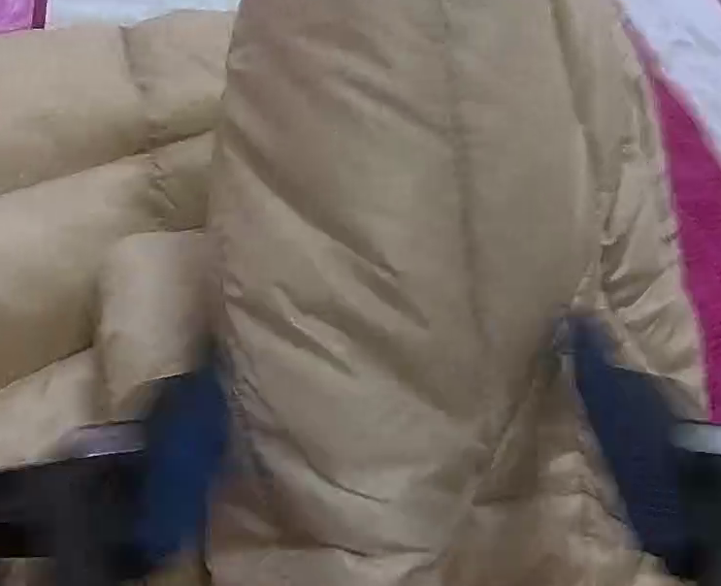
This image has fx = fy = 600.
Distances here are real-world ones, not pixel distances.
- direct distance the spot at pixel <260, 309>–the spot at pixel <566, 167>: 6.3 centimeters
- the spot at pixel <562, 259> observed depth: 11.0 centimeters
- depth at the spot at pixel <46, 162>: 13.4 centimeters
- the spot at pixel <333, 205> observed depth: 10.4 centimeters
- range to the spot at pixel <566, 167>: 10.9 centimeters
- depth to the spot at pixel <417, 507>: 10.7 centimeters
